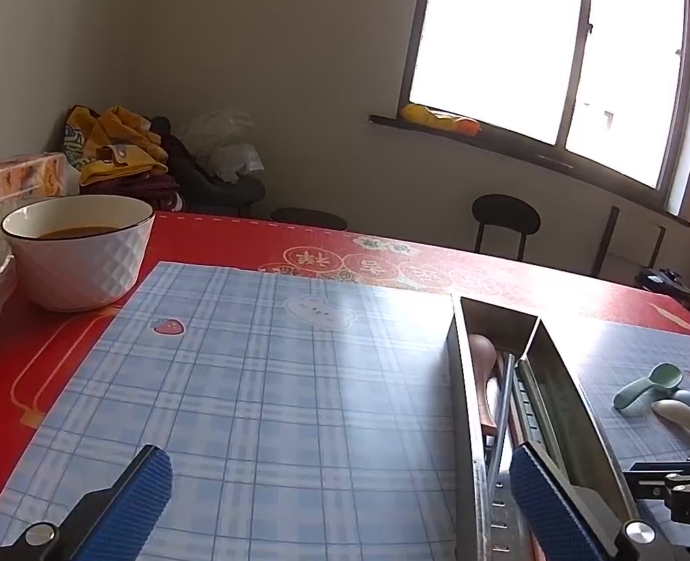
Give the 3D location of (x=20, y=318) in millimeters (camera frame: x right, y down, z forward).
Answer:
(-272, 24, 276)

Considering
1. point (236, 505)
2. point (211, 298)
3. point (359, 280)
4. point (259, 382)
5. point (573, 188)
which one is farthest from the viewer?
point (573, 188)

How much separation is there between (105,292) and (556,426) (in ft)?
1.20

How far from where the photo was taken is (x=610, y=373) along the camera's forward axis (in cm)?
37.0

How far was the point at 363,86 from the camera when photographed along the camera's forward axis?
47.88 inches

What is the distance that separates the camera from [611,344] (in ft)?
1.45

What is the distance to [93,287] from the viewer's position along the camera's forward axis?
29.6 centimetres

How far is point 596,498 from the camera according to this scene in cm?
7.2

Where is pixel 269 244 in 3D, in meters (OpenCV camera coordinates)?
(-0.096, -0.046, 0.532)

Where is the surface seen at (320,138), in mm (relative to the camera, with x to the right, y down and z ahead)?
(-75, -443, 1256)

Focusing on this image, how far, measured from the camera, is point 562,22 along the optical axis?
128.0 centimetres

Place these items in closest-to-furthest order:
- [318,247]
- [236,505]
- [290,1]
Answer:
[236,505], [318,247], [290,1]

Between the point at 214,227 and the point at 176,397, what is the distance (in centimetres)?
36.7

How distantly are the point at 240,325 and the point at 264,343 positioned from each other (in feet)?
0.10

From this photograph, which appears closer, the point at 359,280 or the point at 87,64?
the point at 359,280

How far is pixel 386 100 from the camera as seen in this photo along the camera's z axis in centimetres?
123.8

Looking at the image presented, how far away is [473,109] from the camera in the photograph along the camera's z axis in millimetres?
1408

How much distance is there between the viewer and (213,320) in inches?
13.23

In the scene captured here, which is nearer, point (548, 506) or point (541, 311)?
point (548, 506)

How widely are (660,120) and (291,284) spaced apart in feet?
6.60

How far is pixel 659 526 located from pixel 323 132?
1265 millimetres

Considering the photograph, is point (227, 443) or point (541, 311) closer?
point (227, 443)

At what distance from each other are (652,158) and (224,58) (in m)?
1.84
